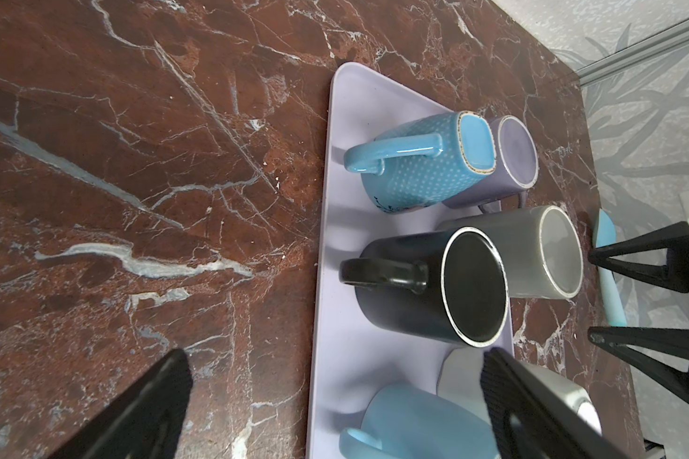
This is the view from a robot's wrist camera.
Using screen coordinates where y increases downward, is the dy needed to move a cursor from the black mug located at (429, 280) to the lilac mug located at (514, 177) positive or negative?
Negative.
In a re-render with exponential distance fog, which would show weaker contrast, the black mug located at (429, 280) or the lilac mug located at (514, 177)?
The lilac mug.
If each object's y is its pixel distance from the top edge of the image, which is farther from zero, the lilac mug located at (514, 177) or the black mug located at (429, 280)?
The black mug.
